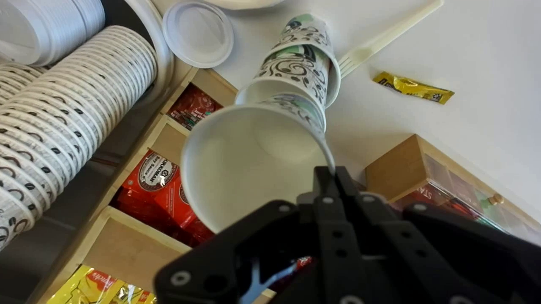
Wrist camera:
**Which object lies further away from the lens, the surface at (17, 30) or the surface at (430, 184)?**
the surface at (430, 184)

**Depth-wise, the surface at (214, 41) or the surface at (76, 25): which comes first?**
the surface at (76, 25)

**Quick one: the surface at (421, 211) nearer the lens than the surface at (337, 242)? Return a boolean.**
false

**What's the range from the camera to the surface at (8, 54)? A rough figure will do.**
around 35 cm

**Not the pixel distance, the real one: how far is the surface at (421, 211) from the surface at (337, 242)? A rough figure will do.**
around 4 cm

